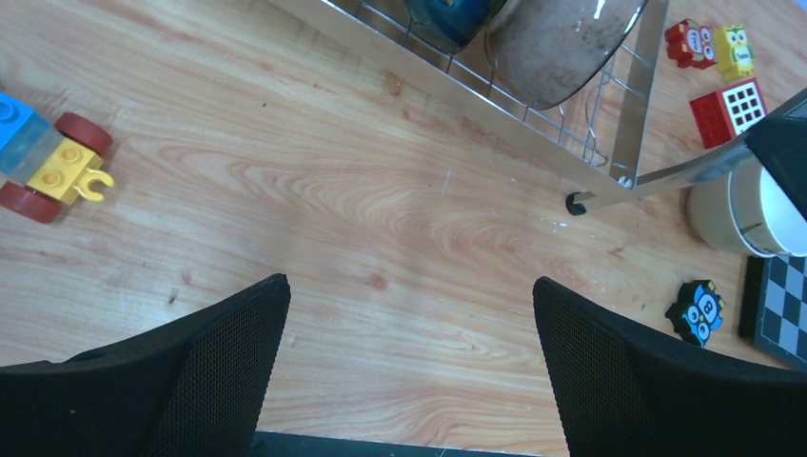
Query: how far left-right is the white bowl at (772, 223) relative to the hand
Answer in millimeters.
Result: Right 344 mm.
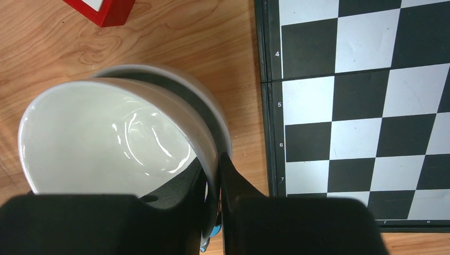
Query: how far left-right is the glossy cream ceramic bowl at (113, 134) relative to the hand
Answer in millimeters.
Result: Left 72 mm.
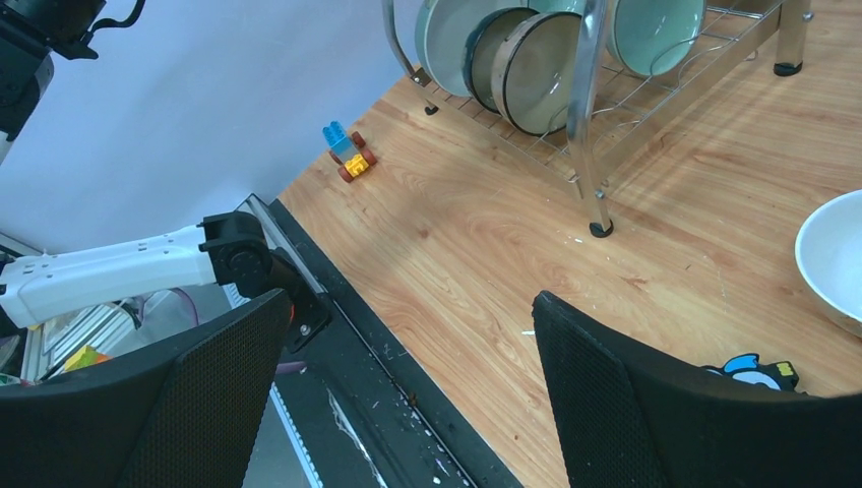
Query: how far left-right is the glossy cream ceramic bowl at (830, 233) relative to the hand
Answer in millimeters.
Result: Right 298 mm.
